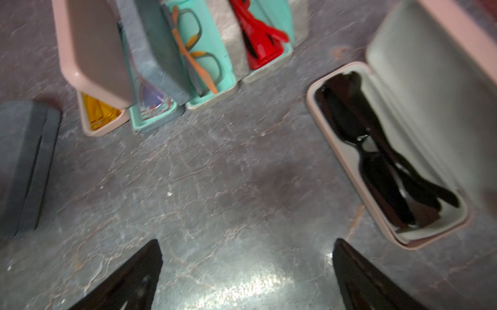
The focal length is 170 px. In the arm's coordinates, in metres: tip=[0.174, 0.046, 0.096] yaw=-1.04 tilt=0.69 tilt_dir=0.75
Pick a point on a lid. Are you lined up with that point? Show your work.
Lid: pixel (432, 54)
Going straight down, the gripper lands at: (262, 222)
Error right in the image ≈ 0.134 m
Error up in the image ≈ 0.123 m
Image right, in the arm's axes = (cos(yaw), sin(yaw)) = (cos(-1.04), sin(-1.04)) = (0.506, -0.862)
Image up, in the arm's axes = (-sin(yaw), cos(yaw)) = (0.862, 0.506)
Move = error right · image right + error up · image up = 0.134 · (0.506, -0.862) + 0.123 · (0.862, 0.506) = (0.174, -0.053) m
Target = tip + move = (0.174, 0.046) + (0.174, -0.053) = (0.348, -0.007) m
Distance to move = √(0.174² + (-0.053)²) = 0.182 m
Lined up (within 0.02 m)? 0.182 ≥ 0.02, so no
